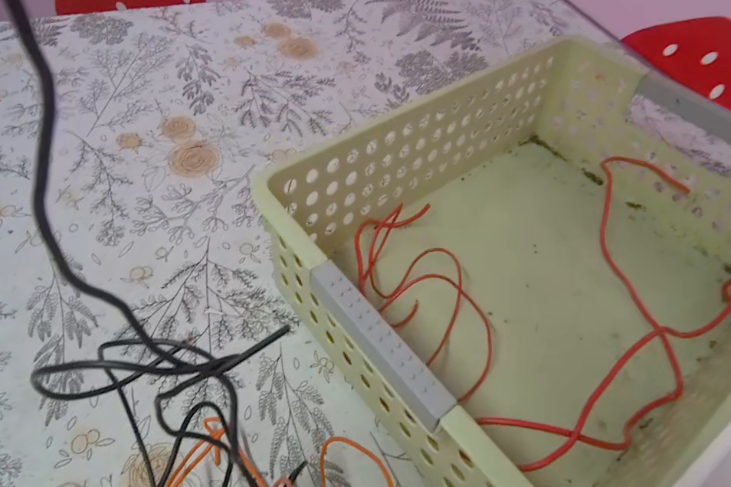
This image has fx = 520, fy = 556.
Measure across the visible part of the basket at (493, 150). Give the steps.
Physical size ~ 22.2 cm
Opposite edges: (448, 88), (721, 427)
Size in pixels = sqrt((721 - 448)**2 + (427 - 88)**2) = 435 px
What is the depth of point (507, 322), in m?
0.315
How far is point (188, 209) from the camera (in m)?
0.363
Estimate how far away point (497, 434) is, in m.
0.269
